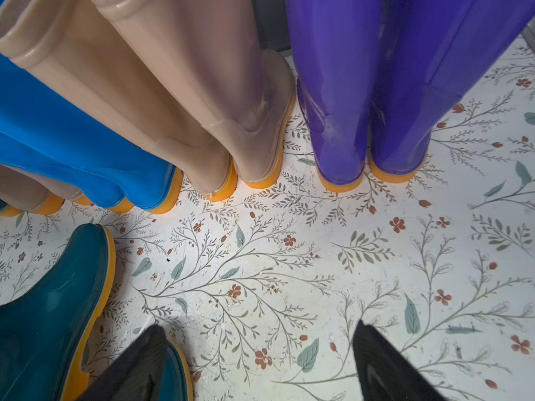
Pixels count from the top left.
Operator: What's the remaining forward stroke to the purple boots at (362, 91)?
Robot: 131 mm
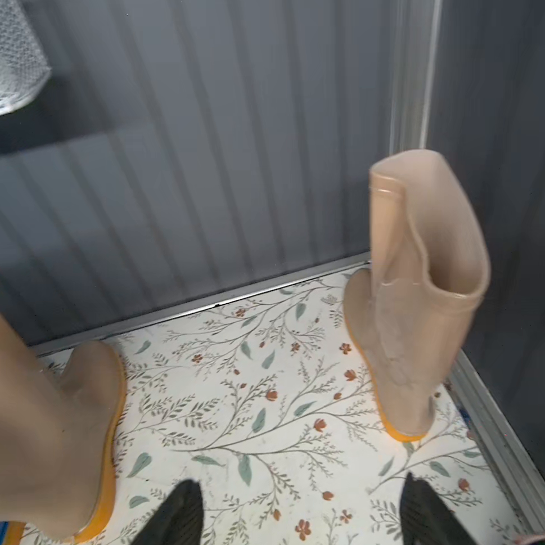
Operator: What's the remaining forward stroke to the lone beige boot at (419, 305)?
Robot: 170 mm
